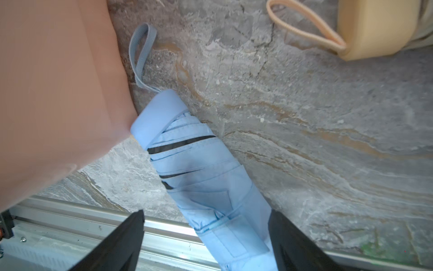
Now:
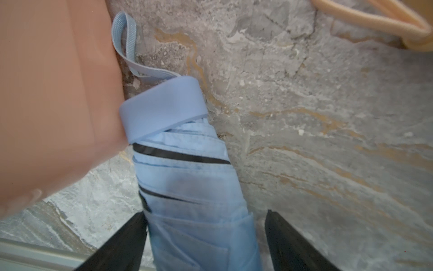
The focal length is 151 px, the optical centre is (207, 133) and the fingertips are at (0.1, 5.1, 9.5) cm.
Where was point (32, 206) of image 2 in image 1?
[70, 175]
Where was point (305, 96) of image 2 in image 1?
[265, 92]
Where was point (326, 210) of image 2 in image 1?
[280, 177]
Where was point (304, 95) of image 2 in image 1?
[264, 91]
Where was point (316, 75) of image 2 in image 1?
[273, 76]
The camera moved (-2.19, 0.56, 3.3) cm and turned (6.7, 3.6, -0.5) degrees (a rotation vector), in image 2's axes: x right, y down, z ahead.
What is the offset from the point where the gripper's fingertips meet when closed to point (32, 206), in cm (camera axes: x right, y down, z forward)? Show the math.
Match in image 1: (70, 175)
Lens distortion: small
Corrected for the turn = (70, 175) rotated by (-6.7, -3.6, 0.5) degrees = (45, 197)
Shift in x = 45 - 32 = 13 px
Pixels from centre = 45 - 207 = -162 px
Depth = (focal length * move right - pixels from centre * move ahead) / shift = (151 * (-2.19) - (-162) * 3.3) / 13 = (-330.69 - (-534.6)) / 13 = 203.91 / 13 = 15.7 cm
Right of the camera ≈ -18.3 cm
Down from the camera ≈ 7.1 cm
Offset = (right, down, depth) - fingertips = (-18.3, 7.1, 15.7) - (0.1, 5.1, 9.5) = (-18.4, 2.0, 6.2) cm
Between the fingers? no
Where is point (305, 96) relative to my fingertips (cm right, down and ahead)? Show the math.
Match in image 1: (265, 92)
Lens distortion: small
Corrected for the turn = (265, 92) rotated by (-6.7, -3.6, 0.5) degrees = (253, 112)
Shift in x = 253 - 305 = -52 px
Pixels from centre = 253 - 207 = 46 px
Depth = (focal length * move right - pixels from centre * move ahead) / shift = (151 * (-2.19) - 46 * 3.3) / (-52) = (-330.69 - 151.8) / (-52) = -482.49 / (-52) = 9.3 cm
Right of the camera = (x - centre x) * depth / focal length = (305 - 207) * 9.3 / 151 = 6.0 cm
Down from the camera = (y - centre y) * depth / focal length = (96 - 133) * 9.3 / 151 = -2.3 cm
Offset = (right, down, depth) - fingertips = (6.0, -2.3, 9.3) - (0.1, 5.1, 9.5) = (5.9, -7.4, -0.2) cm
Between the fingers? no
